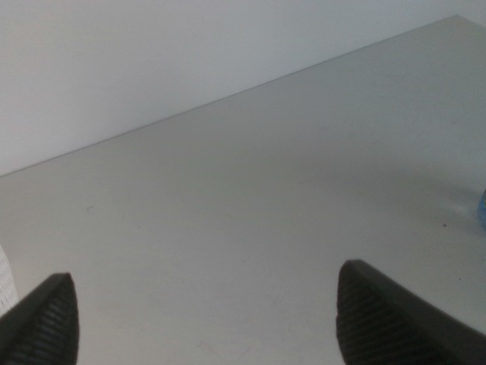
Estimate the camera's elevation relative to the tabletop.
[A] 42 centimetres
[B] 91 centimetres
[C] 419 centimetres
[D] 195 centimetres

A

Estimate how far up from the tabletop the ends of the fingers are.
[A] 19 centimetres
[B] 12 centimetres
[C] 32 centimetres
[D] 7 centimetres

C

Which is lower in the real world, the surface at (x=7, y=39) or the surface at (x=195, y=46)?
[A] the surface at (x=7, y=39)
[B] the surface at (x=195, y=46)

B

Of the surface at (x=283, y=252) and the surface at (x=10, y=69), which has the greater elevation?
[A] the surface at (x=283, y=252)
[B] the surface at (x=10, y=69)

B

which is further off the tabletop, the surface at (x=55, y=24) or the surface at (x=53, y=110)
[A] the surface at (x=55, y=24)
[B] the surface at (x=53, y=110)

A

